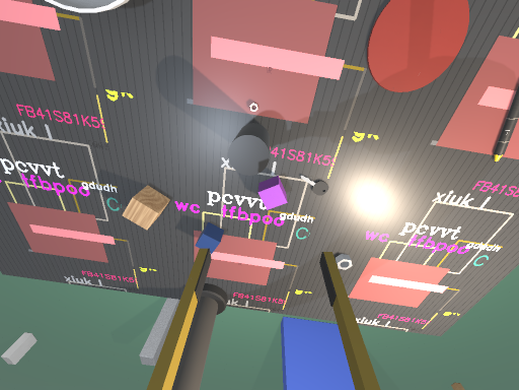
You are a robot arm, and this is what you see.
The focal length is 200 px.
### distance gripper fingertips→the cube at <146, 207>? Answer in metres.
0.241

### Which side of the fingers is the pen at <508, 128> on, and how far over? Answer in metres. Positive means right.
+0.309

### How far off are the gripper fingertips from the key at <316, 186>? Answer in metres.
0.204

